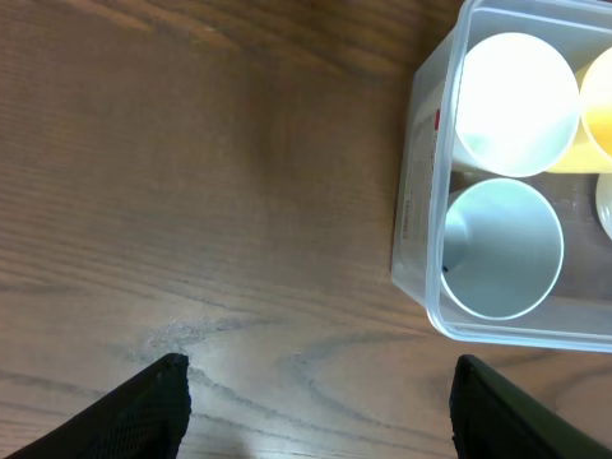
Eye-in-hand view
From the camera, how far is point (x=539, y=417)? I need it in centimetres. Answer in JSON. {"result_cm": 6.4}
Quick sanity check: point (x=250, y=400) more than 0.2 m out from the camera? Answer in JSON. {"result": true}
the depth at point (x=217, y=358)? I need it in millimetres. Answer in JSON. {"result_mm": 293}
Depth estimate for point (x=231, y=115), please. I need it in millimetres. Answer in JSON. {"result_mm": 289}
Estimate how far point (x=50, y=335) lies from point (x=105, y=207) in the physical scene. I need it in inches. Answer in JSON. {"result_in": 3.7}
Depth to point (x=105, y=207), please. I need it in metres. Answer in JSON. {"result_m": 0.280}
